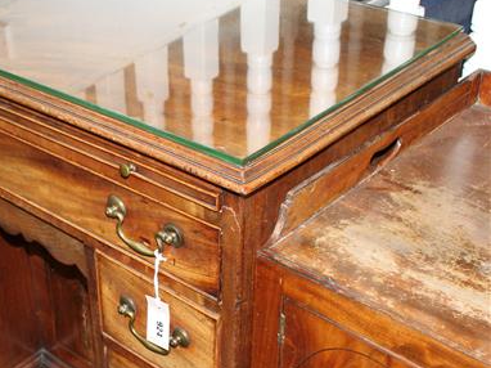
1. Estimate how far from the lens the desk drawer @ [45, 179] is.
4.7 ft
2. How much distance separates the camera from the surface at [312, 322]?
4.1 ft
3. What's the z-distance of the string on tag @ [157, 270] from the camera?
4.4 ft
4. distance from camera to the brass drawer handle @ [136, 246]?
4.4 ft
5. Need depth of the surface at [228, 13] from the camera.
4.8 ft
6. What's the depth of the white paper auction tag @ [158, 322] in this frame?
4.5 ft
